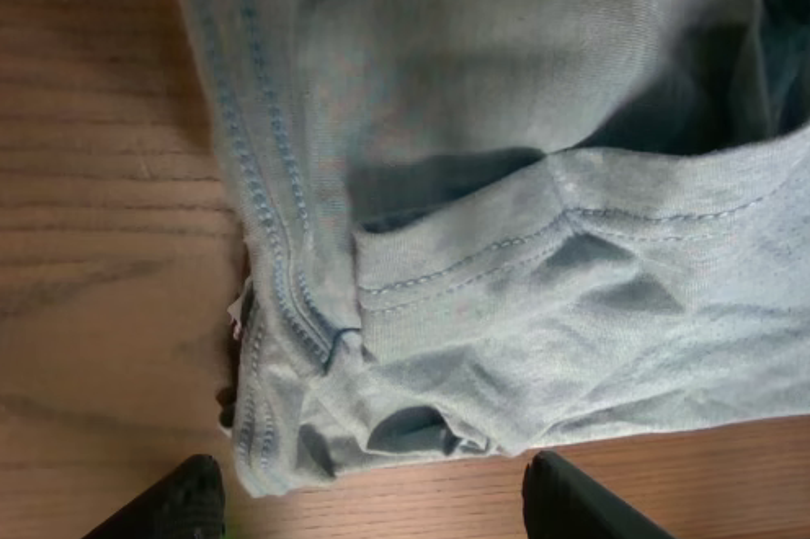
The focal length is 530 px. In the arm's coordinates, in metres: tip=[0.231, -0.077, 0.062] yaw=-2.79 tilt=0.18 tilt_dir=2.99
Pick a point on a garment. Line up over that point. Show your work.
Garment: at (560, 185)
Where the gripper would land: (338, 306)
Offset right in the picture ≈ 0.058 m
Offset up in the picture ≈ 0.033 m
Picture right, in the arm's axes = (cos(yaw), sin(yaw)) = (cos(-2.79), sin(-2.79)) = (-0.939, -0.344)
Picture up, in the arm's axes = (-sin(yaw), cos(yaw)) = (0.344, -0.939)
Move = offset right × picture right + offset up × picture up = 0.058 × (-0.939, -0.344) + 0.033 × (0.344, -0.939) = (-0.043, -0.051) m
New position = tip + move = (0.231, -0.077) + (-0.043, -0.051) = (0.188, -0.128) m
Distance to move = √((-0.043)² + (-0.051)²) = 0.067 m
Already lined up (within 0.02 m)? 0.067 ≥ 0.02, so no
